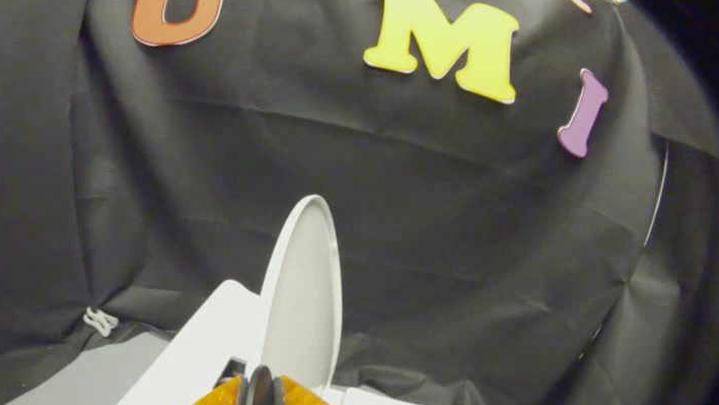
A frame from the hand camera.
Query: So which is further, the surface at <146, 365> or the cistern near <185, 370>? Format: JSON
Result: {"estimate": "surface at <146, 365>"}
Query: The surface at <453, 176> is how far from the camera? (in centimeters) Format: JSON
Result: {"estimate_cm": 86.6}
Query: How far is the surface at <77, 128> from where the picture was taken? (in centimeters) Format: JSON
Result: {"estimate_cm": 72.3}
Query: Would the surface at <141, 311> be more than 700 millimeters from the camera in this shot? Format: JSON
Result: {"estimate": true}
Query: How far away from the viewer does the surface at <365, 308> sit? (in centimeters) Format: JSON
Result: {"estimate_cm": 102.8}
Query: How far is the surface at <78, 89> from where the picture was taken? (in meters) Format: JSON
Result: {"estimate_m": 0.676}
